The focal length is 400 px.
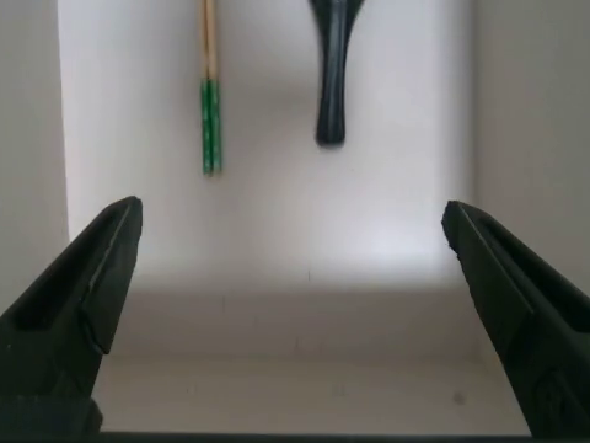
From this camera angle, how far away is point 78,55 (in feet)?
0.990

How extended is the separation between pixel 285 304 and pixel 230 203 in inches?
3.73

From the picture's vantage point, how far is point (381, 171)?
32.8 centimetres

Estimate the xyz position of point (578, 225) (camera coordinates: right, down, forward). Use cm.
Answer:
(14.5, 0.2, 21.6)

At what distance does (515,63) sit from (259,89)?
0.177m

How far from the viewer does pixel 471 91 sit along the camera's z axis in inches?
12.51

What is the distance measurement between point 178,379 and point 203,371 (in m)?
0.021

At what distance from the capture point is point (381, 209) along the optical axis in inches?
12.98

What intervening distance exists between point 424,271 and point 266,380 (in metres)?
0.152

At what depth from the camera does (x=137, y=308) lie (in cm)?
32.8

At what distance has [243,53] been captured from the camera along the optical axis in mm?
315

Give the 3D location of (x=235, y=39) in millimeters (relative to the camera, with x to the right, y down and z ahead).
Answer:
(-48, -144, 313)

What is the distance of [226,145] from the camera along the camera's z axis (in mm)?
320

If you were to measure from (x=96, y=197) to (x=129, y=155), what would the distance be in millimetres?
43

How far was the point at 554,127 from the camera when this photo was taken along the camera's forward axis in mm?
230

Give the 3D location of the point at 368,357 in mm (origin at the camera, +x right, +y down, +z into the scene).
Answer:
(60, 113, 338)

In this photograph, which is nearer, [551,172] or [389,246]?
[551,172]

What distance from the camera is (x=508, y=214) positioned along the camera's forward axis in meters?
0.280

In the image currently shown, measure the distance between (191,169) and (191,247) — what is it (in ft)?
0.213

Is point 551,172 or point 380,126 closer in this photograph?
point 551,172

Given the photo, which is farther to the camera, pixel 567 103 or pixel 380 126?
pixel 380 126
